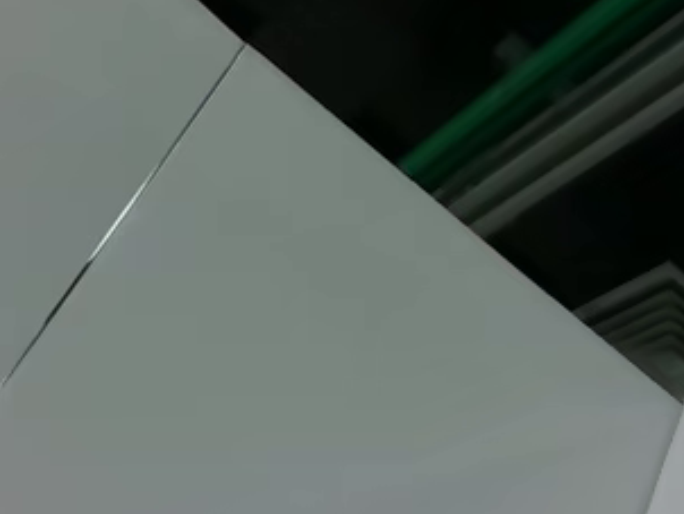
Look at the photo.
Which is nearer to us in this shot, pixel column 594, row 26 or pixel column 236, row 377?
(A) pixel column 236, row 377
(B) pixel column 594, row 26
A
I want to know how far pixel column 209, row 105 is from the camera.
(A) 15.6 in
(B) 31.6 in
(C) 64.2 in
B
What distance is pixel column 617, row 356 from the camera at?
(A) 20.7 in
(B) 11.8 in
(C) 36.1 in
C
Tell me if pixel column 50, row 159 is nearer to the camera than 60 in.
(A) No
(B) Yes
B
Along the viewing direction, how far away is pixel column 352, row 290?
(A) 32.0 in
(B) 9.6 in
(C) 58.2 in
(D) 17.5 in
A
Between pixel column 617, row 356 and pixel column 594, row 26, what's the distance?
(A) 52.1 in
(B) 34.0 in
A
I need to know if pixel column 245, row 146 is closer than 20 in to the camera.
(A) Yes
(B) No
B
